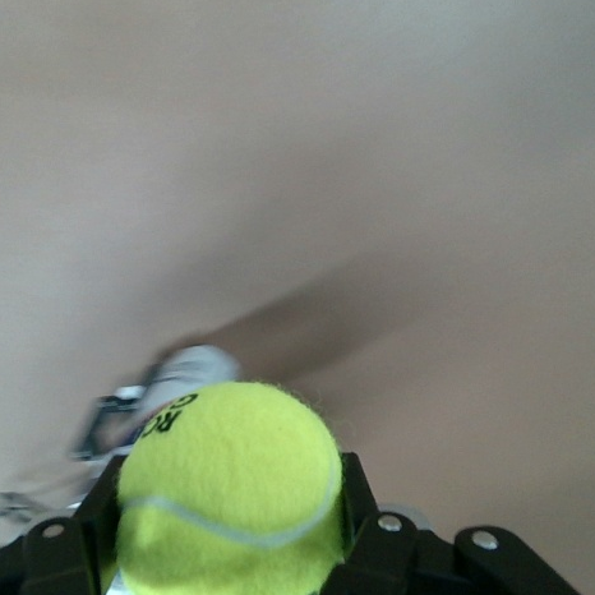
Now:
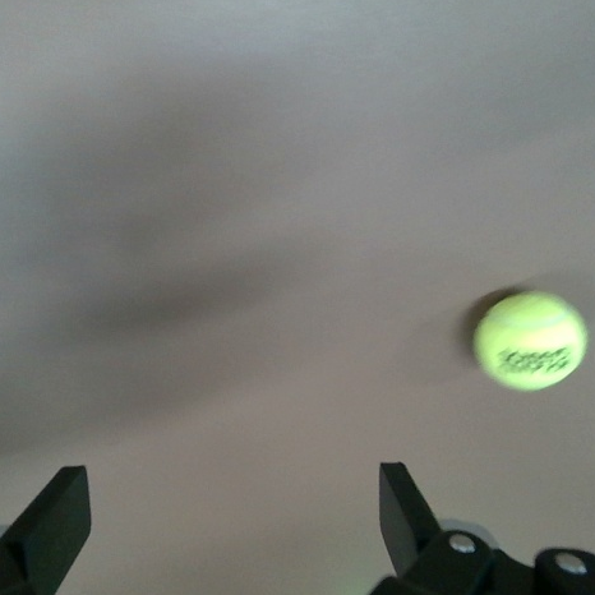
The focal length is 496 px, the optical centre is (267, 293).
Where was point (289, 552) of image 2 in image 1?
out of view
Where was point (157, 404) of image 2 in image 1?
[549, 254]
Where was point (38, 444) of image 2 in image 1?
[422, 322]
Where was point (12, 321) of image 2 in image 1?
[407, 184]
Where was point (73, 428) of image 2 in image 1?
[458, 297]
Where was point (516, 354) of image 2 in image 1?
out of view
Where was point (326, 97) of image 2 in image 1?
out of view
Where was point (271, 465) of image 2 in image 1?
out of view
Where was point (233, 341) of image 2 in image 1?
out of view
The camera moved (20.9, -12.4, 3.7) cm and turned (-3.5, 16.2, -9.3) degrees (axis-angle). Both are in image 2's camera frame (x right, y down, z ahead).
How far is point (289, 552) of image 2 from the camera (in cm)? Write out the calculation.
Match in image 1: out of view, so can't triangulate
Depth by eye: about 51.7 cm
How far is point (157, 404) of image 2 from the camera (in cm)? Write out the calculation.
Match in image 1: (549, 254)
Lens distortion: small
With the camera's turn undone = (549, 254) rotated by (3.5, -16.2, 9.3) degrees = (391, 260)
Shift in x = 391 - 157 = 234 px
Pixels from centre = 391 - 267 = 124 px
Depth = (focal length * move right - pixels from centre * move ahead) / shift = (496 * 20.9 - 124 * 3.7) / 234 = (10366.4 - 458.8) / 234 = 9907.6 / 234 = 42.3 cm
